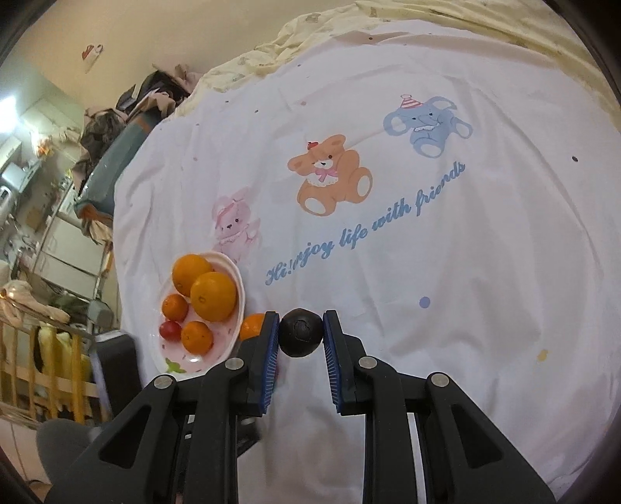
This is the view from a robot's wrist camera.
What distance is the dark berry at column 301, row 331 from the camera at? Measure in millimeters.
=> ~110 millimeters
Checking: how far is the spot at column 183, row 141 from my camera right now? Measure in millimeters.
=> ~573 millimeters
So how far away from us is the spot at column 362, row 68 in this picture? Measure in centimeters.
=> ~37 centimeters
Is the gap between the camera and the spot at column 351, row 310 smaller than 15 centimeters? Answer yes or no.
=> no
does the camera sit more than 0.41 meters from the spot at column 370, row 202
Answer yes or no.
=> no
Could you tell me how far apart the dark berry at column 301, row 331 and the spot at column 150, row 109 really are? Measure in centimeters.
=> ~104 centimeters
